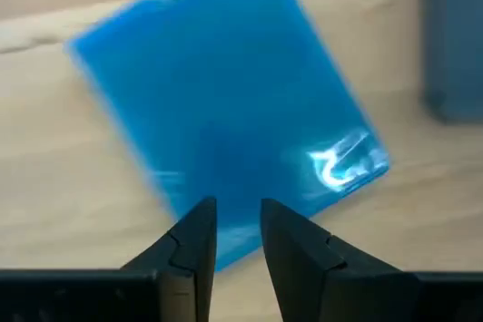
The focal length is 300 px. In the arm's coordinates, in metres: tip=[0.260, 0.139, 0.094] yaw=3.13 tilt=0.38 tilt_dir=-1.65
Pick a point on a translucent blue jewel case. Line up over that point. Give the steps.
Translucent blue jewel case: at (223, 104)
Going straight down, the gripper lands at: (229, 194)
Gap right in the image: about -0.004 m
Gap up in the image: about 0.060 m
Image right, in the arm's axes = (cos(yaw), sin(yaw)) = (cos(3.13), sin(3.13)) = (-1.000, 0.012)
Image up, in the arm's axes = (-sin(yaw), cos(yaw)) = (-0.012, -1.000)
Move = gap right * image right + gap up * image up = -0.004 * (-1.000, 0.012) + 0.060 * (-0.012, -1.000) = (0.003, -0.060) m
New position = tip + move = (0.260, 0.139) + (0.003, -0.060) = (0.263, 0.079) m
Length of the move = sqrt(0.003^2 + (-0.060)^2) = 0.060 m
Lined up before the move (within 0.02 m)? 0.060 >= 0.02, so no
